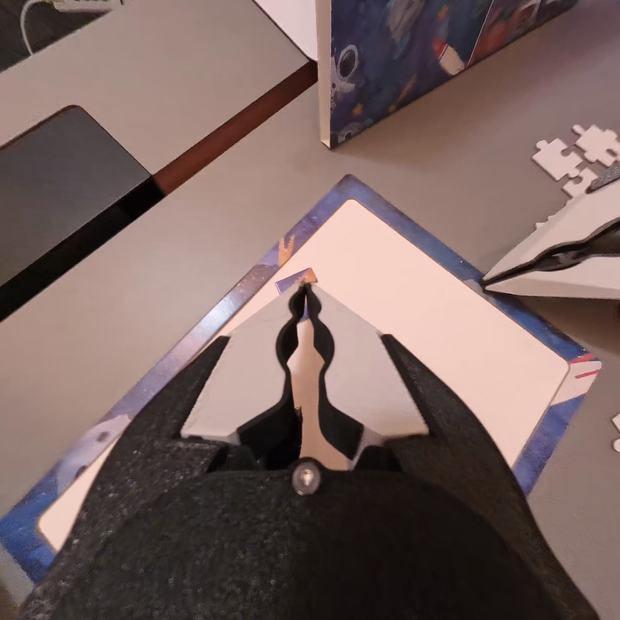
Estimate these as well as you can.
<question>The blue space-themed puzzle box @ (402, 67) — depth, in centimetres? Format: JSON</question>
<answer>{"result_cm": 18.4}</answer>
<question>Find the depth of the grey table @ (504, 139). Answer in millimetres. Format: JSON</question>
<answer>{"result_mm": 211}</answer>
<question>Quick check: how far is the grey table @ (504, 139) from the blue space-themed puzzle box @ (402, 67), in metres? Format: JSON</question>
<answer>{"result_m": 0.102}</answer>
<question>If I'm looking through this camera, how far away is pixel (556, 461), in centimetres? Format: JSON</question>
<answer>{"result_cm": 15.6}</answer>
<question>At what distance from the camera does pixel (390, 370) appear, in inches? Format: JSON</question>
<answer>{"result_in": 3.2}</answer>
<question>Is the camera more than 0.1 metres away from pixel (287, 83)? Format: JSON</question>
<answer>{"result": true}</answer>
